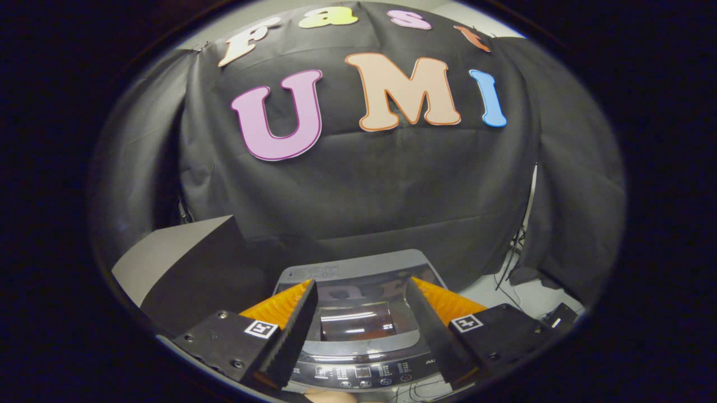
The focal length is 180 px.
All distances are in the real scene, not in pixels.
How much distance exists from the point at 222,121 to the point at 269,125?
5.61 inches

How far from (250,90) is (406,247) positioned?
21.66 inches

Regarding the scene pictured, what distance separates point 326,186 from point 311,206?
0.195ft

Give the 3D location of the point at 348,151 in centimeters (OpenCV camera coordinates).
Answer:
(-2.9, -12.1, 32.1)

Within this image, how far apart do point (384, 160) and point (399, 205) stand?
0.111 metres

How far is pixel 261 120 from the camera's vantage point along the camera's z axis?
28.7cm

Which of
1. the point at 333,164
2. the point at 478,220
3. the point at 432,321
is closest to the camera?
the point at 432,321

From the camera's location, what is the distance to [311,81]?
0.807 ft

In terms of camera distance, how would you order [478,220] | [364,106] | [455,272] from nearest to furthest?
[364,106]
[478,220]
[455,272]

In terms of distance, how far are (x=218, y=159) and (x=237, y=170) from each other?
7.3 cm

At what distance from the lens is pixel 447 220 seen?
1.317 feet

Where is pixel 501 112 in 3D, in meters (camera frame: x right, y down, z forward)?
(0.332, -0.266, 0.285)

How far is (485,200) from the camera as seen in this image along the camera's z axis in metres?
0.389

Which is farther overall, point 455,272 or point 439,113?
point 455,272

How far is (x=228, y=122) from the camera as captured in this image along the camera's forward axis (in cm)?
28.3

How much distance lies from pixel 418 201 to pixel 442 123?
7.58 inches

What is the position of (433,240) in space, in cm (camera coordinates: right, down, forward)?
(16.9, 9.0, 42.3)

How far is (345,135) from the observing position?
306 mm

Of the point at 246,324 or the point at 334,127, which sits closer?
the point at 246,324

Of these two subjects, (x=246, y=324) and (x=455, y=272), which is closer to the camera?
(x=246, y=324)

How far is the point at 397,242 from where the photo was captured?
1.359ft

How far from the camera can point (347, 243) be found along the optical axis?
1.340 feet

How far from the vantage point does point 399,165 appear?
0.338m
